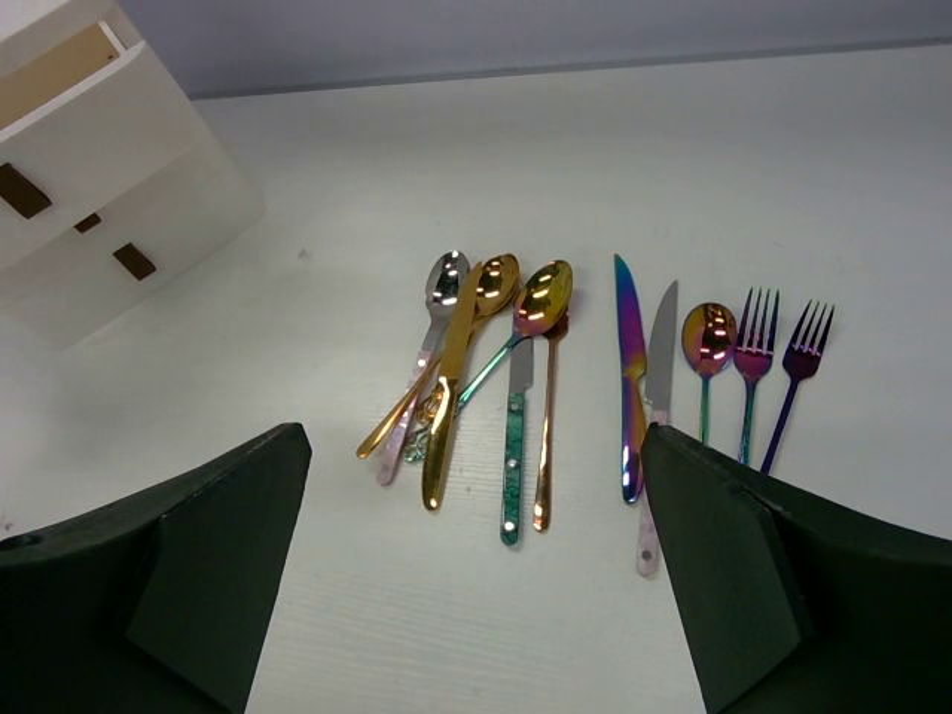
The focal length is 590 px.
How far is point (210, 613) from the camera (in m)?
0.10
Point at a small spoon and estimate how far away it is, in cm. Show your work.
Location: (708, 333)
Opposite edges: (708, 302), (708, 423)
Apparent size = 423 - 302 = 121 px
True size ≈ 9.0 cm
Distance from the camera = focal length · true size / apparent size = 590 · 9.0 / 121 = 43.9 cm
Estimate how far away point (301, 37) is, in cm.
70.3
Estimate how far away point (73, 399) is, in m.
0.56
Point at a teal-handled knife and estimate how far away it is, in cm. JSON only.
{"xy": [524, 357], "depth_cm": 47.5}
